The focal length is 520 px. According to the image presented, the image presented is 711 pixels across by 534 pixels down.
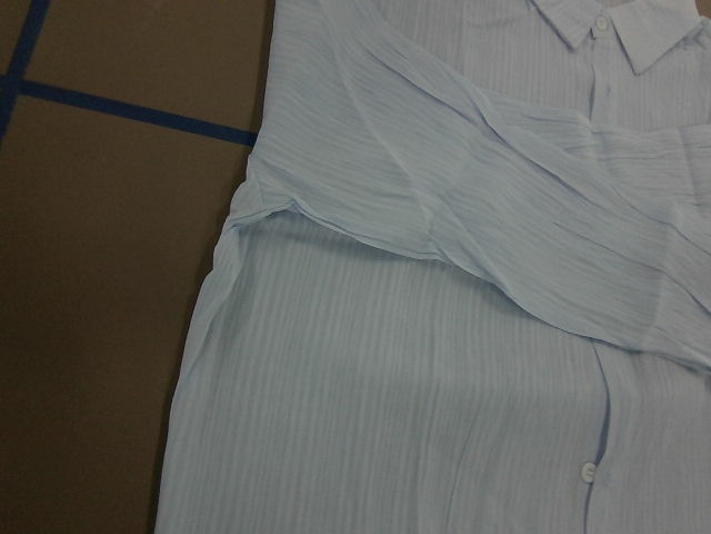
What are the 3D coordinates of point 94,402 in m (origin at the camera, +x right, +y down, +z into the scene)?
(-0.138, 0.070, 0.272)

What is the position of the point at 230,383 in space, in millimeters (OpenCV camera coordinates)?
(-71, 64, 291)

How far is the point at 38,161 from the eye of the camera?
294 mm

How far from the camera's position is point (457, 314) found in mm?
337

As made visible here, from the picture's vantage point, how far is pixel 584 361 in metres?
0.350

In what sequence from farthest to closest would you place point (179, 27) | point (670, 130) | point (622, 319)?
1. point (670, 130)
2. point (622, 319)
3. point (179, 27)

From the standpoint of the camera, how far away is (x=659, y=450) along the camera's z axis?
1.152 ft

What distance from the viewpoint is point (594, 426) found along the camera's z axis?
13.37 inches

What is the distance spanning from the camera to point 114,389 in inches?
10.88

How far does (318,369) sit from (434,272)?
101 mm

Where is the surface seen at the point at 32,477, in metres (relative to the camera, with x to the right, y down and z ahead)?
(-0.162, 0.104, 0.257)

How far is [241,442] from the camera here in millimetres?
285

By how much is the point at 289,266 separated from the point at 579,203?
224mm

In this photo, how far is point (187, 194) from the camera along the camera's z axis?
0.313 m

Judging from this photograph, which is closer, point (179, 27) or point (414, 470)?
point (414, 470)

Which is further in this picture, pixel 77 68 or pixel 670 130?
pixel 670 130

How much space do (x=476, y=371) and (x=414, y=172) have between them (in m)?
0.139

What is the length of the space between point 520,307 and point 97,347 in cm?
26.1

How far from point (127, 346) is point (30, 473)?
0.247 ft

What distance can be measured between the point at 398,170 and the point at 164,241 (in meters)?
0.159

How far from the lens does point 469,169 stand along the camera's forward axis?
1.212 feet

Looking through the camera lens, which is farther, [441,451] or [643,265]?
[643,265]

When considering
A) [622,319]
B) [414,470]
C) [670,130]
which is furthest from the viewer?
[670,130]
